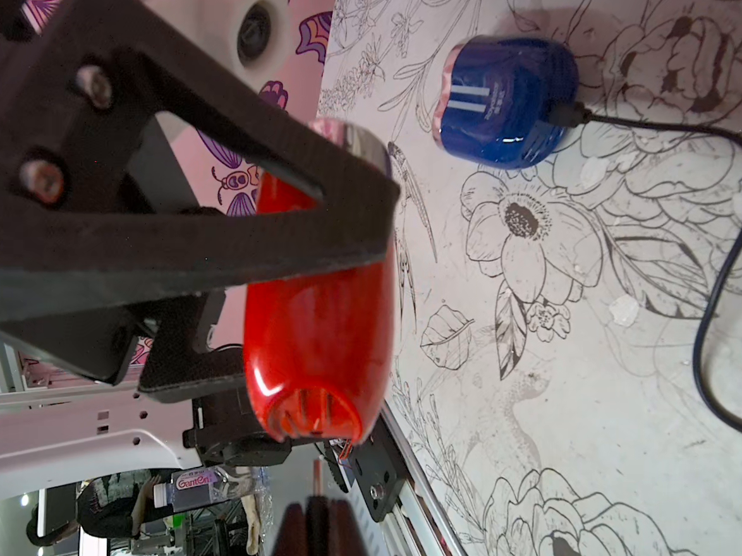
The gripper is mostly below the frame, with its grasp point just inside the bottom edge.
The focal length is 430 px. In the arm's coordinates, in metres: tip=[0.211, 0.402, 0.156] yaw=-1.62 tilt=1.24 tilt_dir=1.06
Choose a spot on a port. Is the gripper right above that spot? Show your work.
Port: at (311, 416)
Where the gripper would land: (719, 441)
Gap right in the picture ~ 0.006 m (measured in the arm's xy plane; from this camera angle, the point appears left of the landing spot)
Gap up in the picture ~ 0.025 m
Picture right, in the arm's axes = (cos(yaw), sin(yaw)) = (cos(-1.62), sin(-1.62)) = (-0.049, -0.999)
Picture up, in the arm's axes = (-sin(yaw), cos(yaw)) = (0.999, -0.049)
Move = gap right * picture right + gap up * picture up = 0.006 * (-0.049, -0.999) + 0.025 * (0.999, -0.049) = (0.025, -0.007) m
Goal = tip + move = (0.211, 0.402) + (0.025, -0.007) = (0.236, 0.395) m
Length of the move = sqrt(0.025**2 + (-0.007)**2) = 0.026 m
Lined up (within 0.02 m)? 0.026 >= 0.02, so no
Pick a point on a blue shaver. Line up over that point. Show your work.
Blue shaver: at (507, 101)
Where the gripper would land: (719, 441)
Gap right in the picture ~ -0.063 m
Gap up in the picture ~ 0.126 m
Picture right, in the arm's axes = (cos(yaw), sin(yaw)) = (cos(-1.62), sin(-1.62)) = (-0.049, -0.999)
Picture up, in the arm's axes = (-sin(yaw), cos(yaw)) = (0.999, -0.049)
Move = gap right * picture right + gap up * picture up = -0.063 * (-0.049, -0.999) + 0.126 * (0.999, -0.049) = (0.129, 0.057) m
Goal = tip + move = (0.211, 0.402) + (0.129, 0.057) = (0.340, 0.459) m
Length of the move = sqrt(0.129**2 + 0.057**2) = 0.141 m
Lined up before moving (within 0.02 m)? 0.141 >= 0.02, so no
